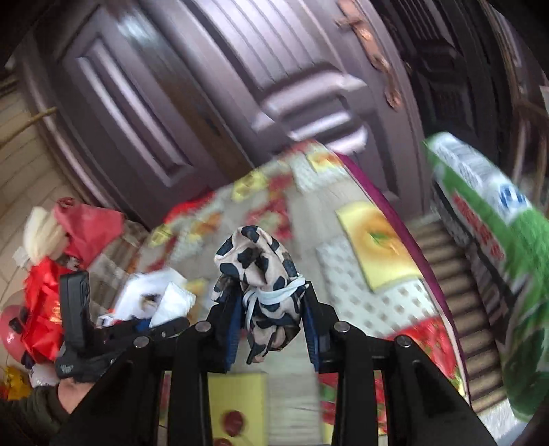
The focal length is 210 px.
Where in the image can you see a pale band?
[275, 295]

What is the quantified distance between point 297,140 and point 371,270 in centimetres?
73.7

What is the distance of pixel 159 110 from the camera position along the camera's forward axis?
72.7 cm

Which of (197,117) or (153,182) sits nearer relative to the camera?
(197,117)

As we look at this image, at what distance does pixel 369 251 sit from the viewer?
262 millimetres

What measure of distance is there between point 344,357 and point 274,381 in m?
0.21

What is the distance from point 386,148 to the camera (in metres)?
0.82

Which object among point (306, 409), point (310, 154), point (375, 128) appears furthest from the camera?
point (375, 128)

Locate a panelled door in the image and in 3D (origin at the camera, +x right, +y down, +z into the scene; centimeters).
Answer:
[144,113], at (-59.4, -55.2, 73.4)

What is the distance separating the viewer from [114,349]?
13.2 centimetres

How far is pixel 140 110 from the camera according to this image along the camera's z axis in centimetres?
72.0

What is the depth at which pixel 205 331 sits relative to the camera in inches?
2.82

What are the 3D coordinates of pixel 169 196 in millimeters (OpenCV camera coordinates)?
(-557, -196, 1040)

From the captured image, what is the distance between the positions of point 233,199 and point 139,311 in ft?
1.42

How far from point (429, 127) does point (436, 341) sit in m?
1.86

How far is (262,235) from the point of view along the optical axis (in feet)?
0.35

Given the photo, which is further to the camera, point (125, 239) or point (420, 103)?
point (420, 103)

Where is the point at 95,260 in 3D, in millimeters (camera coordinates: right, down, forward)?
(-753, 122, 658)

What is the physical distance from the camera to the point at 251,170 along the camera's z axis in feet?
2.64
